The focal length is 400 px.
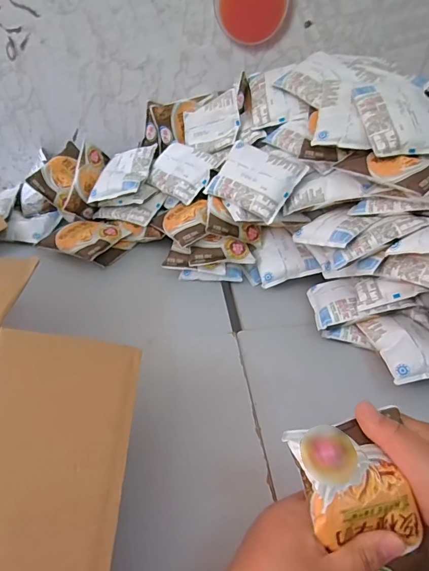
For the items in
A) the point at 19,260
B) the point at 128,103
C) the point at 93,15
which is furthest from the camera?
the point at 128,103

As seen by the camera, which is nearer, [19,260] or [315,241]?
[19,260]

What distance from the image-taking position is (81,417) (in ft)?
1.07

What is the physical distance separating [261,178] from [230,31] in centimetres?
30.4

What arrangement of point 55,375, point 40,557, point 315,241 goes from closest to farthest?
point 40,557
point 55,375
point 315,241

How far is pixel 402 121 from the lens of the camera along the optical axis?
1.618 feet

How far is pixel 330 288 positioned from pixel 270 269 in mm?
94

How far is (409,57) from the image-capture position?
73.8 cm

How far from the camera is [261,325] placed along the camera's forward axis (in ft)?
1.82

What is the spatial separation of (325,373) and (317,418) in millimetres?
61

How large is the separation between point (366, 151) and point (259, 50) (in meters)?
0.32

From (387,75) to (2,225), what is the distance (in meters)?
0.64

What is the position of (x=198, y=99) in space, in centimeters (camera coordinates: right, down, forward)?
(-2.9, -33.4, 72.1)

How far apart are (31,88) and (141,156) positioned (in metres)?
0.22

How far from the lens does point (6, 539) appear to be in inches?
9.83

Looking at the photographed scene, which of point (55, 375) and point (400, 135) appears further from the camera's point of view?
point (400, 135)

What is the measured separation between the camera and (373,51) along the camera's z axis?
0.71 m

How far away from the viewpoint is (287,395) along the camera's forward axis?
19.18 inches

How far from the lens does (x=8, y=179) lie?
2.537 ft

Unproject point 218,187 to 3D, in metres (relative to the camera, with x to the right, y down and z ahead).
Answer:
(0.006, -0.146, 0.596)

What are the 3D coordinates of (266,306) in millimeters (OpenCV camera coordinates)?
(76, 30, 585)

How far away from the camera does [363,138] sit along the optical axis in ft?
1.67

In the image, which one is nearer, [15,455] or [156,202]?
[15,455]
